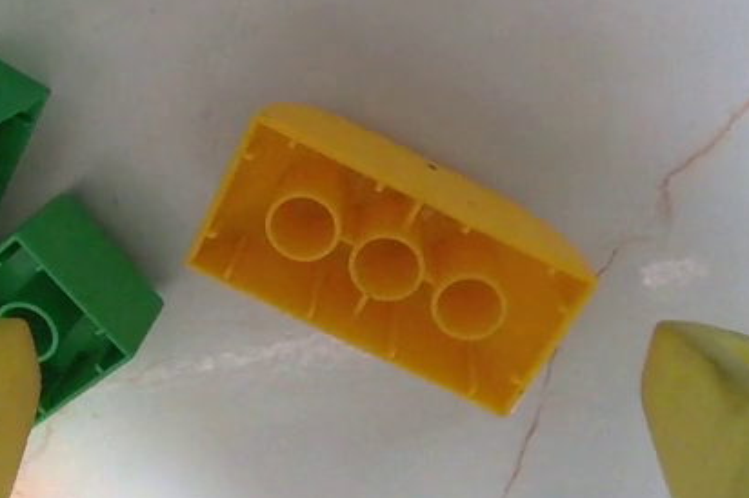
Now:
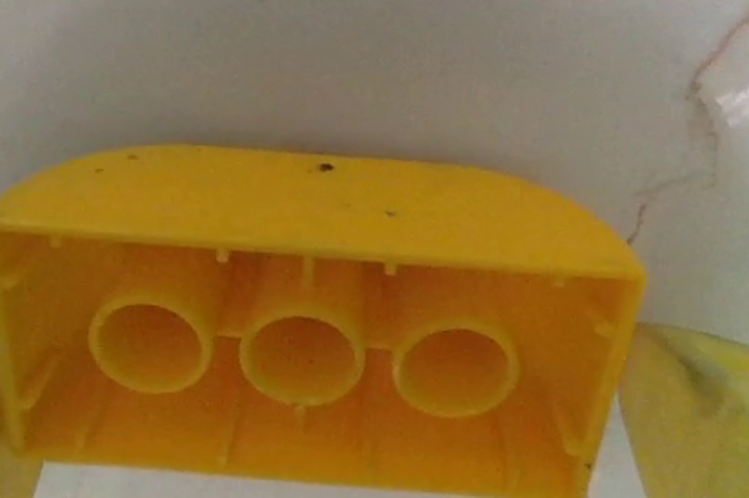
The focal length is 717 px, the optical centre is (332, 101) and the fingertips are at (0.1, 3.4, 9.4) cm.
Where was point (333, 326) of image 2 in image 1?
[414, 253]
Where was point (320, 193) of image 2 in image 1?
[432, 180]
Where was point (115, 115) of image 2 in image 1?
[307, 99]
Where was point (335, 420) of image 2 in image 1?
[376, 320]
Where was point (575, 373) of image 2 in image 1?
[535, 332]
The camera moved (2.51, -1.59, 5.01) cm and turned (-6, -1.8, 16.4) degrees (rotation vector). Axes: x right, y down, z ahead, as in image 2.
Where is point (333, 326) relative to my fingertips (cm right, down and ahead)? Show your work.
Match in image 1: (414, 253)
Lens distortion: small
Corrected for the turn = (414, 253) rotated by (6, 1.8, -16.4) degrees = (464, 145)
Parallax in y = 145 - 326 = -181 px
Pixels from centre = 145 - 101 = 44 px
Depth = (focal length * move down - pixels from centre * move ahead) / parallax = (717 * (-1.59) - 44 * 5.01) / (-181) = (-1140.03 - 220.44) / (-181) = -1360.47 / (-181) = 7.5 cm
Right of the camera = (x - centre x) * depth / focal length = (333 - 332) * 7.5 / 717 = 0.0 cm
Down from the camera = (y - centre y) * depth / focal length = (326 - 101) * 7.5 / 717 = 2.4 cm
Offset = (right, down, depth) - fingertips = (0.0, 2.4, 7.5) - (0.1, 3.4, 9.4) = (-0.1, -1.0, -1.9) cm
Would the fingertips close on that exact spot? maybe
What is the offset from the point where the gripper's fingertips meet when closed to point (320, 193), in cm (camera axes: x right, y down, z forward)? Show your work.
Match in image 1: (432, 180)
Lens distortion: small
Corrected for the turn = (432, 180) rotated by (6, 1.8, -16.4) degrees = (462, 71)
Parallax in x = 462 - 320 = 142 px
Pixels from centre = 462 - 332 = 130 px
Depth = (focal length * move right - pixels from centre * move ahead) / parallax = (717 * 2.51 - 130 * 5.01) / 142 = (1799.67 - 651.3) / 142 = 1148.37 / 142 = 8.1 cm
Right of the camera = (x - centre x) * depth / focal length = (320 - 332) * 8.1 / 717 = -0.1 cm
Down from the camera = (y - centre y) * depth / focal length = (193 - 101) * 8.1 / 717 = 1.0 cm
Offset = (right, down, depth) - fingertips = (-0.1, 1.0, 8.1) - (0.1, 3.4, 9.4) = (-0.2, -2.4, -1.3) cm
Would the fingertips close on that exact spot? no
